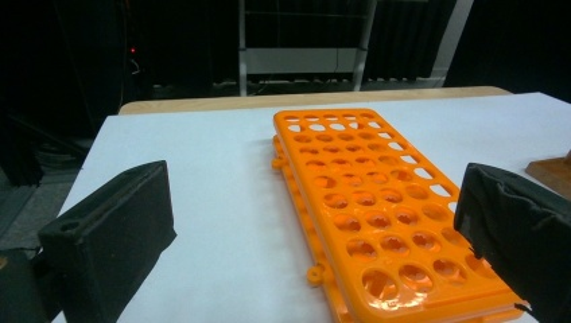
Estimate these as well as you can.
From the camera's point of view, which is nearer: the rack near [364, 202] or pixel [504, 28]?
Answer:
The rack near [364, 202] is closest.
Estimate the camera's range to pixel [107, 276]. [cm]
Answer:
Close to 6.2 cm.
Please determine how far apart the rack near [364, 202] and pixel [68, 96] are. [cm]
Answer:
I get 136.6 cm.
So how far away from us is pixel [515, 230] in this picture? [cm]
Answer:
I'd say 6.6 cm.
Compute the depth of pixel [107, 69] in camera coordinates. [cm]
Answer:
Around 121.3 cm.
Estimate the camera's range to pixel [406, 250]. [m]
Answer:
0.181 m or so.
